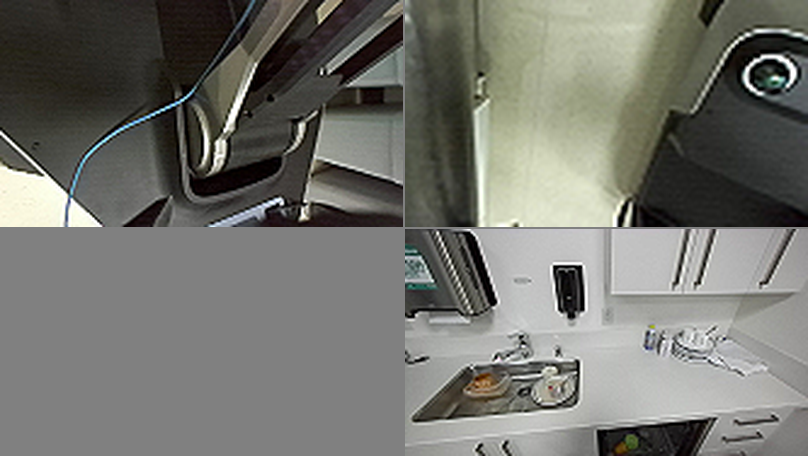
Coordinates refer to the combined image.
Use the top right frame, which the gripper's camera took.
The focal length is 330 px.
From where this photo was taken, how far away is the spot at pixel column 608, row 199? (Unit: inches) 39.5 in.
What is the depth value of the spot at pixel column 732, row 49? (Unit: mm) 422 mm.
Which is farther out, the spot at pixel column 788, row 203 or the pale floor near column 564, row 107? The pale floor near column 564, row 107.
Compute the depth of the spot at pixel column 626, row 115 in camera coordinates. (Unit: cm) 83.4 cm.
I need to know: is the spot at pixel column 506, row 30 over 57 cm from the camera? Yes.
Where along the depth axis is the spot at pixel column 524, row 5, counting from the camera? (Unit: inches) 30.1 in.
